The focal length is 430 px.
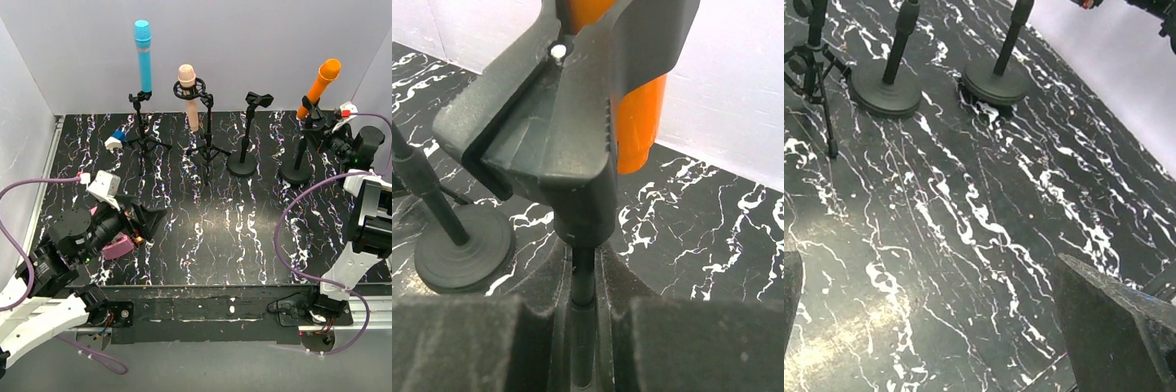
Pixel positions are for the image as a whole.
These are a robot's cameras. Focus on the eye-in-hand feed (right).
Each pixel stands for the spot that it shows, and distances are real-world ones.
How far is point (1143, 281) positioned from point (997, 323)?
0.813 ft

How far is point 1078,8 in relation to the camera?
84.7 centimetres

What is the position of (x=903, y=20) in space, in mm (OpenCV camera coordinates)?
(-95, -216, 523)

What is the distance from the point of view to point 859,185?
1.690 ft

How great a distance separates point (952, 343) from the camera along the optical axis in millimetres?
454

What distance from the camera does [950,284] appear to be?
19.39 inches

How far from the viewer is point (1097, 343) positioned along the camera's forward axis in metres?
0.114

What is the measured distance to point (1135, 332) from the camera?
94 millimetres

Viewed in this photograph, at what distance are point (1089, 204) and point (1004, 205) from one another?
0.149 meters

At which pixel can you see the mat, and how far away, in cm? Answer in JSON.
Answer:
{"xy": [930, 264], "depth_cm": 49.7}

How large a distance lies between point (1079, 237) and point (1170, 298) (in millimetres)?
159

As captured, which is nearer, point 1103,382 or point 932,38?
point 1103,382

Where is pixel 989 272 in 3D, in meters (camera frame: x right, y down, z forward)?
(0.011, 0.094, 0.524)

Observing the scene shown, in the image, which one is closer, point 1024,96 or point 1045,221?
point 1045,221

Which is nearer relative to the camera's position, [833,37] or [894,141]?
[894,141]

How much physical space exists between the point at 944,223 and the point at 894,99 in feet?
0.649

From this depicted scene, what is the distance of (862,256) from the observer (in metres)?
0.466

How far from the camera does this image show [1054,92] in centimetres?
79.5
